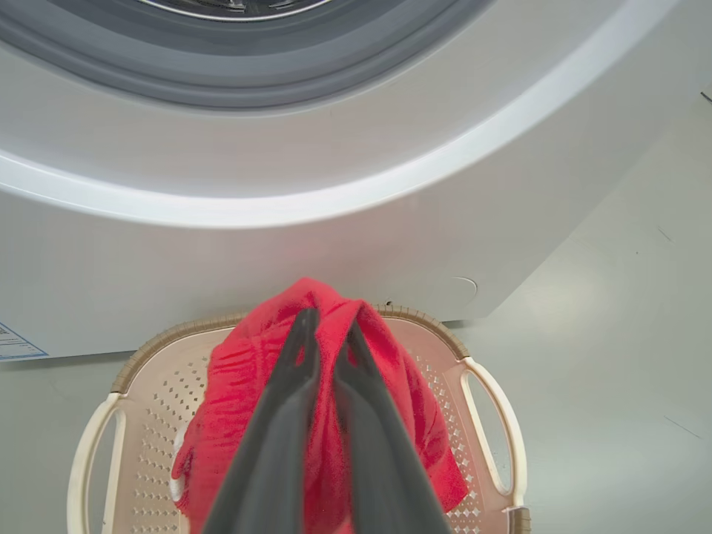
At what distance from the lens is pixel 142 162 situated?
0.217 m

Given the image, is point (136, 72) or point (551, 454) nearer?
point (136, 72)

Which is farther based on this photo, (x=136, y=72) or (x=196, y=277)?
(x=196, y=277)

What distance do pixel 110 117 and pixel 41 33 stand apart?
4.7 centimetres

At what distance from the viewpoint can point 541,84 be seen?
9.01 inches

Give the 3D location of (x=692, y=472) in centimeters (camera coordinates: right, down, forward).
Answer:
(42.0, 25.6, 44.1)

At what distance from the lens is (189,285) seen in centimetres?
29.9

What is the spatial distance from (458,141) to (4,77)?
25.5cm

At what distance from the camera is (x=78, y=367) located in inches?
14.25

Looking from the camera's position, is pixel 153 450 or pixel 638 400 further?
pixel 638 400

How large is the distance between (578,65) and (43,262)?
37.3 cm

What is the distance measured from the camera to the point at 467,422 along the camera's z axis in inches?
10.74

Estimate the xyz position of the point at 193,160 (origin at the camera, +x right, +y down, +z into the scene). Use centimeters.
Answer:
(-10.3, -6.7, 22.6)

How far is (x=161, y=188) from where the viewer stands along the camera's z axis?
232 mm

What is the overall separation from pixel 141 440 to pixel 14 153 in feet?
0.747

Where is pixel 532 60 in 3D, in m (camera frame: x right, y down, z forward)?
(0.103, -0.120, 0.220)

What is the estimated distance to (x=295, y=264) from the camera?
11.92 inches

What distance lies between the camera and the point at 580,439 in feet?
1.434

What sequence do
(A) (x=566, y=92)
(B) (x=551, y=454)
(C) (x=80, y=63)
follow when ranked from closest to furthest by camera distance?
(C) (x=80, y=63) < (A) (x=566, y=92) < (B) (x=551, y=454)

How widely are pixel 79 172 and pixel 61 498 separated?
301 millimetres

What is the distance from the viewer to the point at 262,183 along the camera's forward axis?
0.250 meters

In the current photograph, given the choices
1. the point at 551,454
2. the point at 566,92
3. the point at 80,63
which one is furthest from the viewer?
the point at 551,454

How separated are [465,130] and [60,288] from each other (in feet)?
1.059
